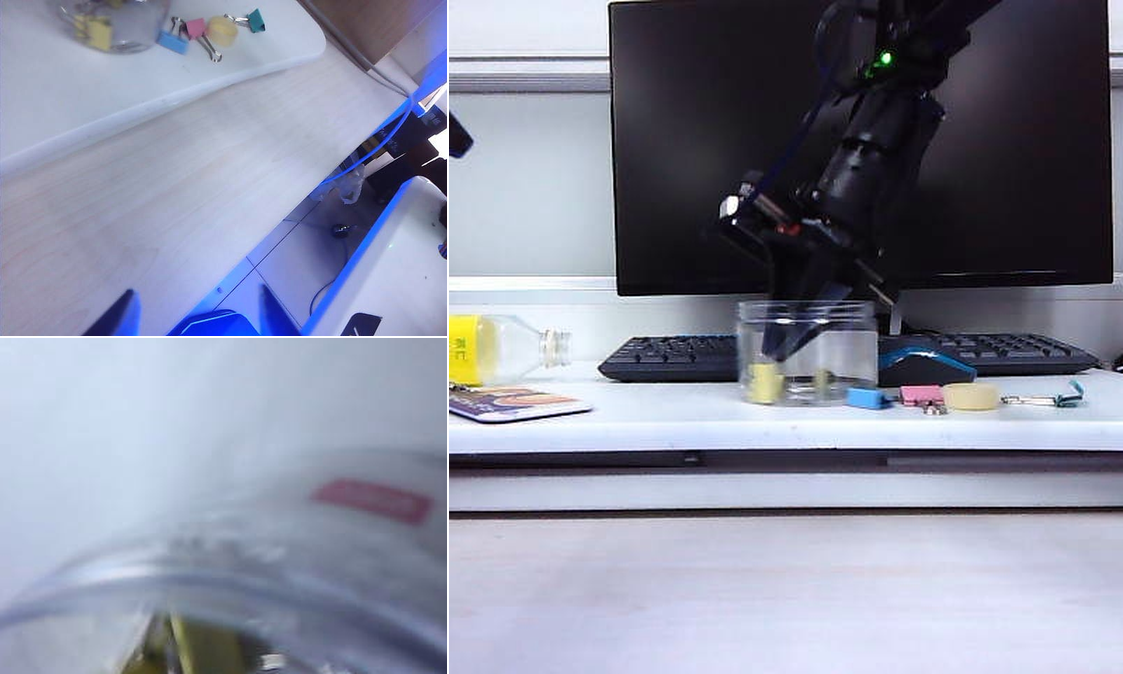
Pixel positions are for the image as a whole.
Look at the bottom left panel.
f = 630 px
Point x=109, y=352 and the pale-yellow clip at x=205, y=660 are 6.4 cm apart.
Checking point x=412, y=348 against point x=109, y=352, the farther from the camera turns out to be point x=109, y=352.
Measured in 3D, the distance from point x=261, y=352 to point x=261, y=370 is 0.3 cm.
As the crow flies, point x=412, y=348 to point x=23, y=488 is 9.4 cm.
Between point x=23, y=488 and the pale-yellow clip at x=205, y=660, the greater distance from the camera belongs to point x=23, y=488.
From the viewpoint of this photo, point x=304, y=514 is 11.3 cm away.
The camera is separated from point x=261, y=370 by 11.6 cm.
